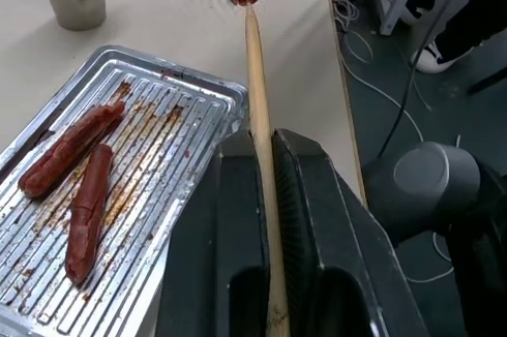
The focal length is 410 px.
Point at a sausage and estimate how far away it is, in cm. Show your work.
Pixel: (87, 208)
Opposite edges: (75, 283), (98, 144)
Size in the image = √((98 − 75)² + (283 − 144)²) = 141 px
Real size ≈ 8.8 cm
Distance from the camera = focal length × real size / size in the image = 410 × 8.8 / 141 = 25.6 cm
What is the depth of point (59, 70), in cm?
34.2
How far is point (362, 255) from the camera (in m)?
0.061
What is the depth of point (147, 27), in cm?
38.8
